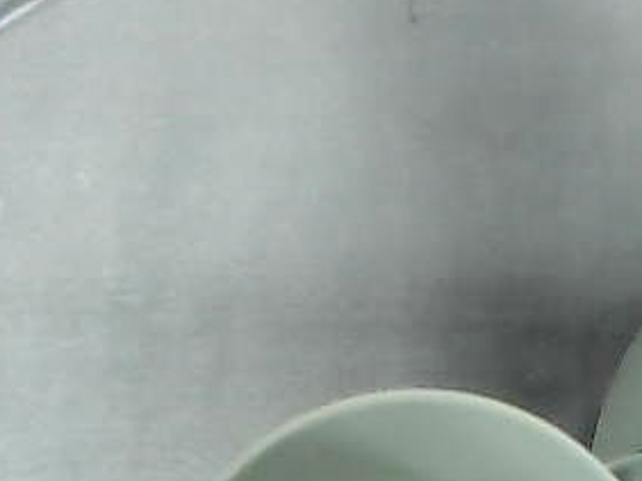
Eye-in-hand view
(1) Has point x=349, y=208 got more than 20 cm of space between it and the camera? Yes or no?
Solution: Yes.
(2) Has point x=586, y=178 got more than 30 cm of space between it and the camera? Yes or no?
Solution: Yes.
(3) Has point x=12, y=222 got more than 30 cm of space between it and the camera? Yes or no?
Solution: Yes.
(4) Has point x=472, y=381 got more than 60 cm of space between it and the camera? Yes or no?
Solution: No.
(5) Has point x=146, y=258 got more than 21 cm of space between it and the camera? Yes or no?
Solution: Yes.
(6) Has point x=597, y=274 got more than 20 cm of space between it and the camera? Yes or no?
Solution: Yes.
